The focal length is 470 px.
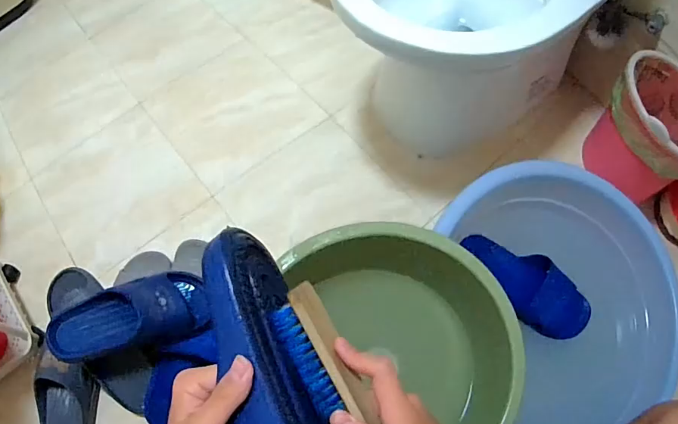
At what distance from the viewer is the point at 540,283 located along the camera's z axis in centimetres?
71.4

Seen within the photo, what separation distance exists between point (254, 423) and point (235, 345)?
2.16 inches

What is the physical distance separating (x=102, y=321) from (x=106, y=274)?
8.25 inches

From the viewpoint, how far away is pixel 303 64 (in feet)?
3.282

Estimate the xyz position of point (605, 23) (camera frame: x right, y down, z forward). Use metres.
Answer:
(0.593, -0.400, 0.830)

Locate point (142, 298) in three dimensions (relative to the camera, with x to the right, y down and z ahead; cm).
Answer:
(-26.6, 11.9, 59.1)

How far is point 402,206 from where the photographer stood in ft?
2.926

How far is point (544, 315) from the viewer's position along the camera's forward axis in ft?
2.241

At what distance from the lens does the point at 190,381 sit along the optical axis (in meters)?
0.292

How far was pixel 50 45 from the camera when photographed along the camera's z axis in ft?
3.240

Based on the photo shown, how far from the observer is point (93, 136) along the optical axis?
2.919 feet

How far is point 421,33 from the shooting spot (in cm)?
55.4

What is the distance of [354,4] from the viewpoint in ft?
1.877

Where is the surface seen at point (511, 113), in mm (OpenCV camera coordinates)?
(401, -224, 1008)
